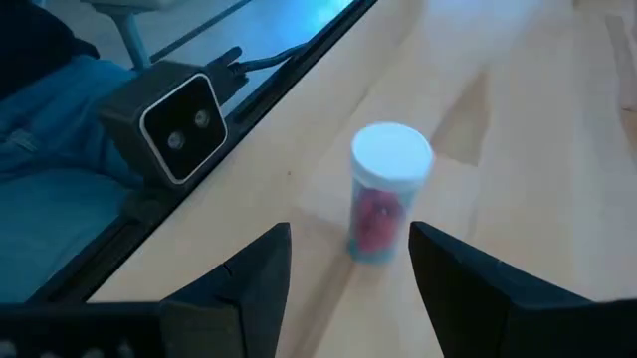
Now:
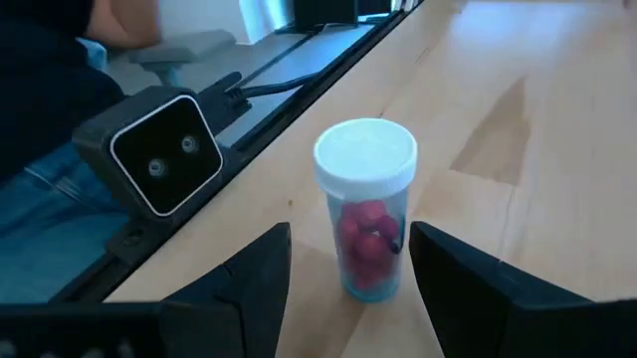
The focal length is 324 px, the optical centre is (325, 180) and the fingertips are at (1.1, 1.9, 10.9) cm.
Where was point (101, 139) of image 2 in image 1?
[132, 115]
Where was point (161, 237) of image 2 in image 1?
[174, 201]
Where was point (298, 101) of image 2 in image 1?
[286, 75]
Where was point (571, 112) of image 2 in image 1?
[522, 105]
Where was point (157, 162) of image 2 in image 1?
[175, 135]
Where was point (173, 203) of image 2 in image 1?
[187, 172]
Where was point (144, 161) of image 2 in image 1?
[165, 134]
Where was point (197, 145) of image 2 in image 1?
[207, 119]
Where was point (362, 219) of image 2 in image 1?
[377, 202]
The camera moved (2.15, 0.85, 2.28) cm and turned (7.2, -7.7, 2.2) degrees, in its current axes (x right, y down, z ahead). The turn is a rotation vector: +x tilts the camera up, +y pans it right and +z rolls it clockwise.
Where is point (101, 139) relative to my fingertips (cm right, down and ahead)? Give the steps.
In image 1: (132, 115)
Lens distortion: small
Corrected for the turn = (132, 115) rotated by (-7.2, 7.7, -2.2) degrees = (188, 165)
Shift in x = 188 − 101 = 87 px
Pixels from centre = 188 − 325 = -137 px
Depth = (focal length × move right − pixels from centre × move ahead) ÷ shift = (324 × 2.15 − (-137) × 2.28) ÷ 87 = (696.6 − (-312.36)) ÷ 87 = 1008.96 ÷ 87 = 11.6 cm
Right of the camera = (x − centre x) × depth ÷ focal length = (101 − 325) × 11.6 ÷ 324 = -8.0 cm
Down from the camera = (y − centre y) × depth ÷ focal length = (139 − 180) × 11.6 ÷ 324 = -1.5 cm
Offset = (right, down, depth) − fingertips = (-8.0, -1.5, 11.6) − (1.1, 1.9, 10.9) = (-9.1, -3.4, 0.7) cm
Between the fingers? no
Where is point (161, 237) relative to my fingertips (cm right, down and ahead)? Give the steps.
In image 1: (174, 201)
Lens distortion: small
Corrected for the turn = (174, 201) rotated by (-7.2, 7.7, -2.2) degrees = (224, 245)
Shift in x = 224 − 161 = 63 px
Pixels from centre = 224 − 325 = -101 px
Depth = (focal length × move right − pixels from centre × move ahead) ÷ shift = (324 × 2.15 − (-101) × 2.28) ÷ 63 = (696.6 − (-230.28)) ÷ 63 = 926.88 ÷ 63 = 14.7 cm
Right of the camera = (x − centre x) × depth ÷ focal length = (161 − 325) × 14.7 ÷ 324 = -7.4 cm
Down from the camera = (y − centre y) × depth ÷ focal length = (237 − 180) × 14.7 ÷ 324 = 2.6 cm
Offset = (right, down, depth) − fingertips = (-7.4, 2.6, 14.7) − (1.1, 1.9, 10.9) = (-8.5, 0.7, 3.8) cm
Between the fingers? no
